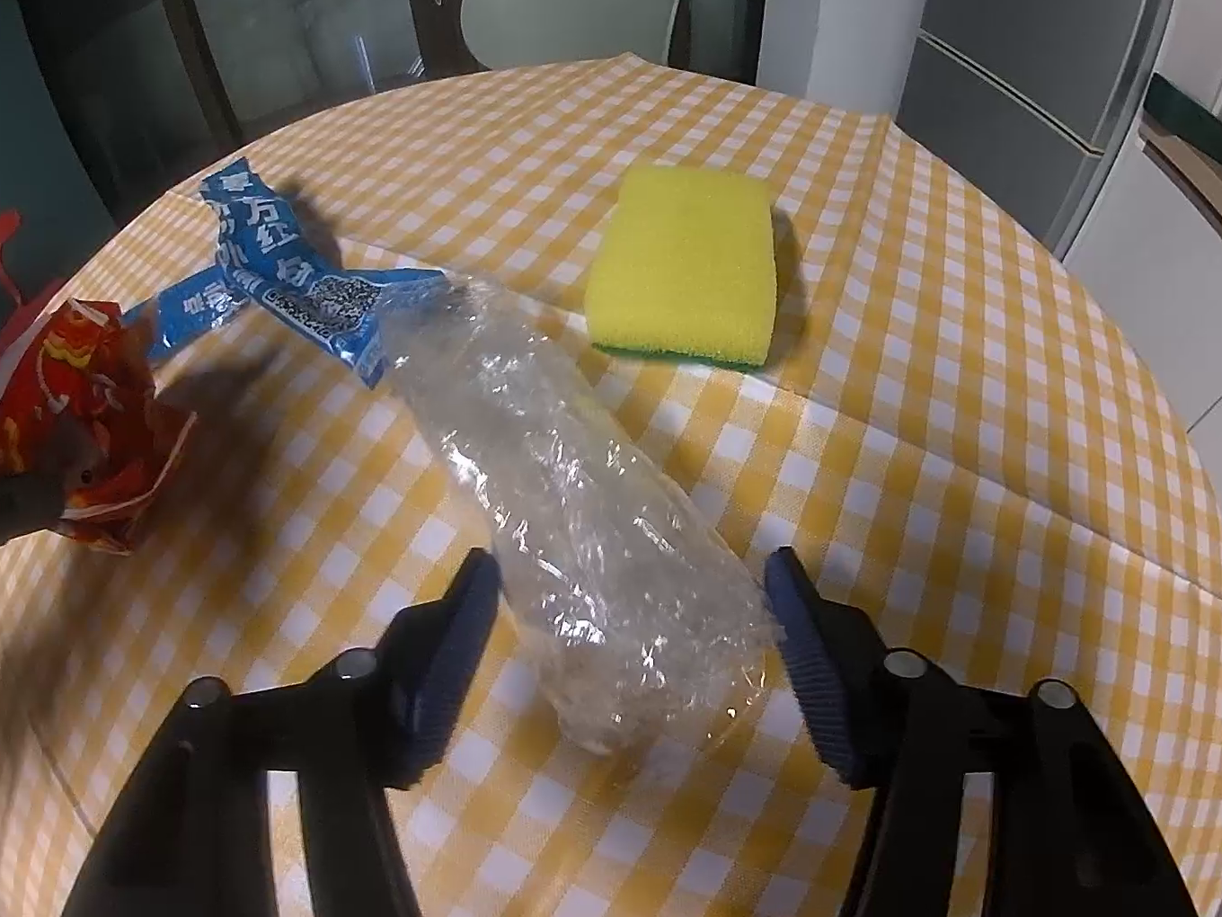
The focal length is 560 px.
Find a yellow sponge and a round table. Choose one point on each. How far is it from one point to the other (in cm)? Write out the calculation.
Yellow sponge: pixel (686, 276), depth ≈ 16.5 cm
Round table: pixel (993, 430), depth ≈ 16.3 cm
Gap across the image ≈ 11.8 cm
Depth gap = 16.5 - 16.3 = 0.2 cm
Total distance = √(gap across the image² + depth gap²) = √(11.8² + 0.2²) = 11.8 cm
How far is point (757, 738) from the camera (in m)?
0.116
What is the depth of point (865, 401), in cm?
17.0
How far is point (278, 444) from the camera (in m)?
0.163
